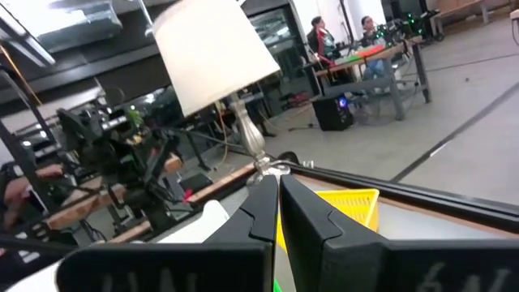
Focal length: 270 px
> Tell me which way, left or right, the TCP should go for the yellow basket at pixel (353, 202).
Right
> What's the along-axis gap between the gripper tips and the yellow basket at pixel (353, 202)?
24.9 centimeters
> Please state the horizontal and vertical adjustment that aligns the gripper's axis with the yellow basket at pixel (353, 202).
13.3 centimeters to the right and 16.5 centimeters down
